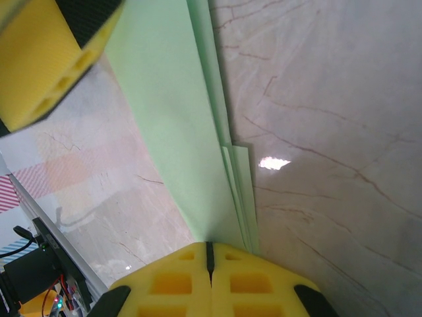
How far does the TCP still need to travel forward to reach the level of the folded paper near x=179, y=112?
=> 1 centimeter.
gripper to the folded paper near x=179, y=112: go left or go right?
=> Left.
